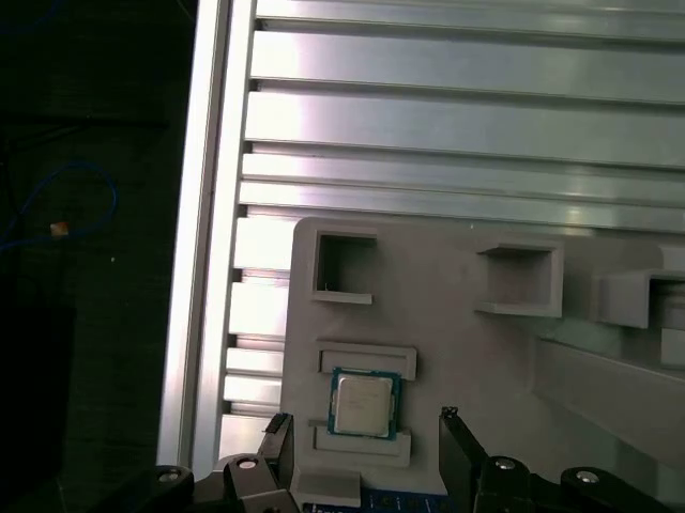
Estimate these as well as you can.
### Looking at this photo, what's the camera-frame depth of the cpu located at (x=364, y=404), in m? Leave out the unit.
0.230

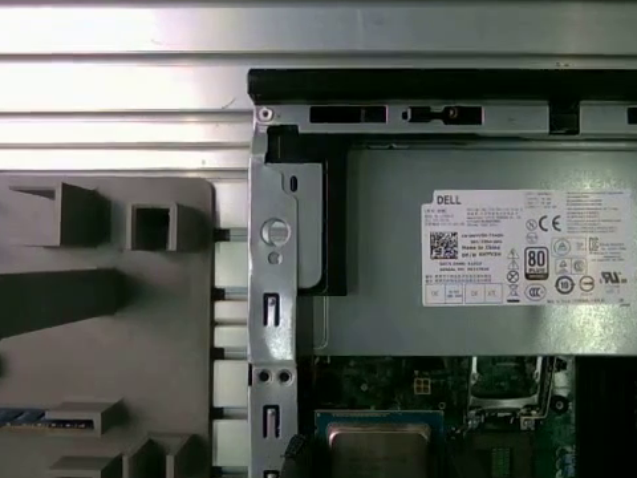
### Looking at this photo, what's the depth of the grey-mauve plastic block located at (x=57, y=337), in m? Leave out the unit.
0.355

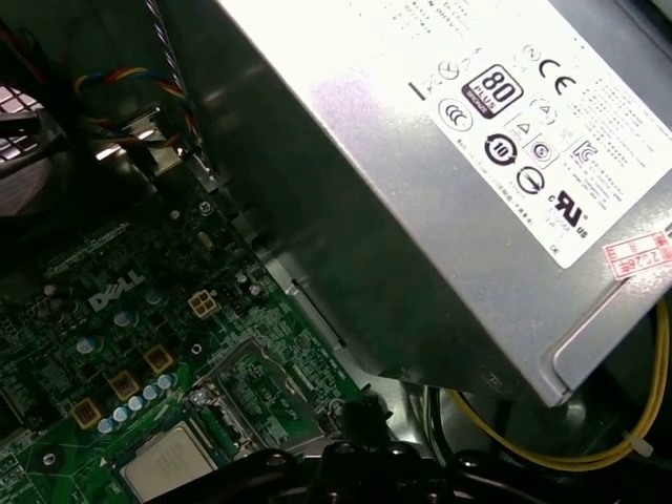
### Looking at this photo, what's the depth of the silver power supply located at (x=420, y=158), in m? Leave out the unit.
0.078

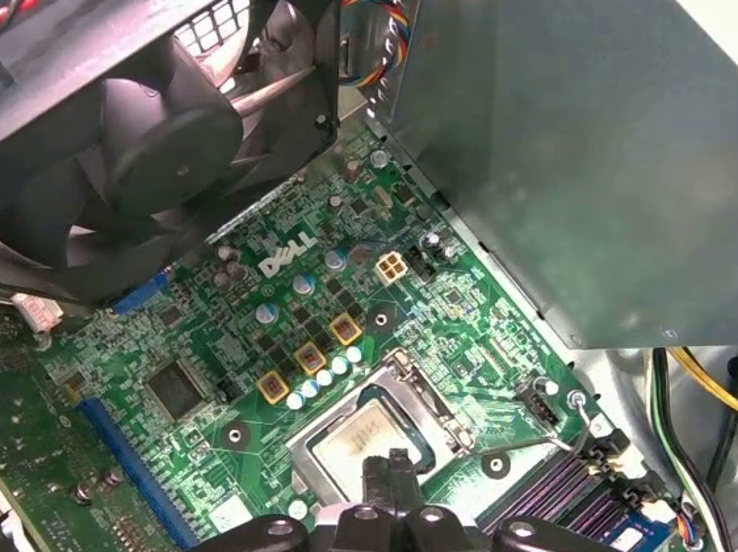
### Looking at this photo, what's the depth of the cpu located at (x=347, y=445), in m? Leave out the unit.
0.203

